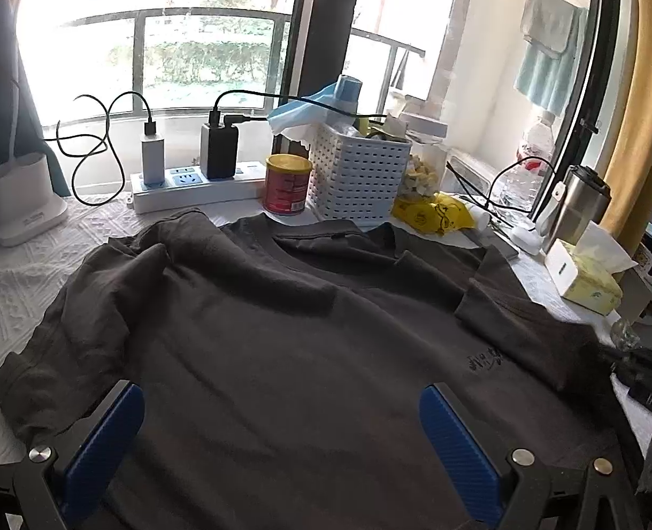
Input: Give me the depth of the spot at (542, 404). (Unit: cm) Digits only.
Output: 23.1
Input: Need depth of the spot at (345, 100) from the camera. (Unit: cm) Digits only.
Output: 35.2
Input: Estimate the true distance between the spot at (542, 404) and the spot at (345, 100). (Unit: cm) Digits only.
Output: 37.5
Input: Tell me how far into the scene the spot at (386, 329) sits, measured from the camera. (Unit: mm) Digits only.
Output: 262
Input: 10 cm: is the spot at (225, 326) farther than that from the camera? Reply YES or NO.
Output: YES.
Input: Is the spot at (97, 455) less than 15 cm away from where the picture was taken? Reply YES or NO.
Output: YES.
